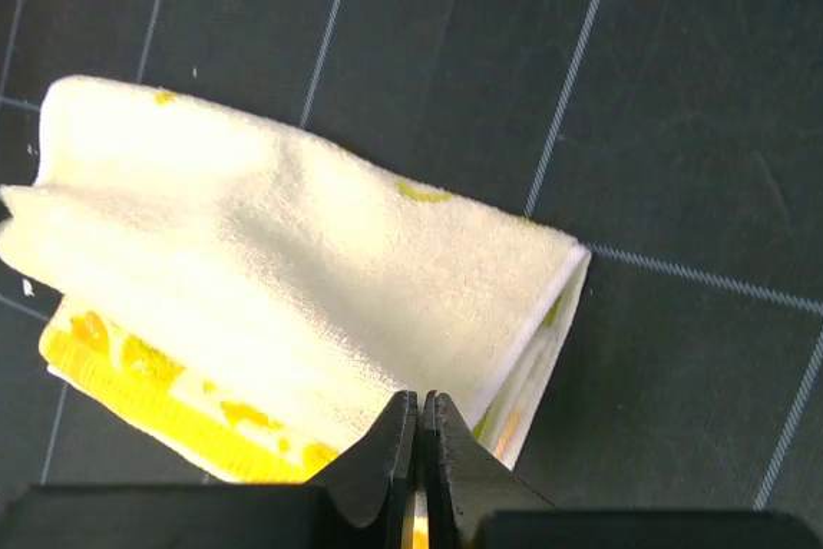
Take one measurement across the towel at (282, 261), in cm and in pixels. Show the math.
Real span ≈ 15.4 cm
Endpoints: (202, 468), (329, 142)
Span in pixels = √((329 - 202)² + (468 - 142)²) = 350 px
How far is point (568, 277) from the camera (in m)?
0.197
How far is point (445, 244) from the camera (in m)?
0.213
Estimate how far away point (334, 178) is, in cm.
22.9
